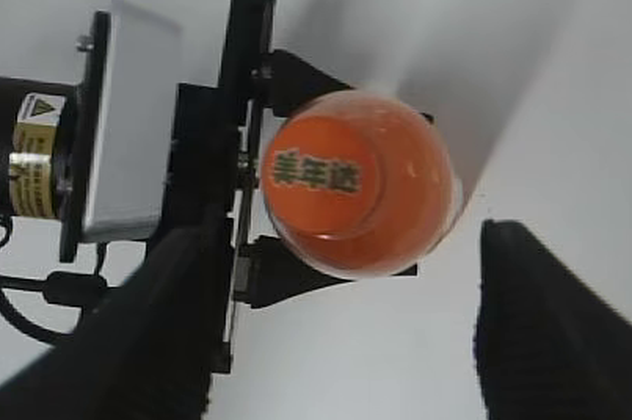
**Is the orange cap at pixel column 323, row 170 less than 90 mm from the gripper's fingertips?
A) Yes
B) No**
A) Yes

**From the wrist camera view, how far is the bottle at pixel column 361, row 188 from the fingertips?
A) 70 mm
B) 112 mm**
A) 70 mm

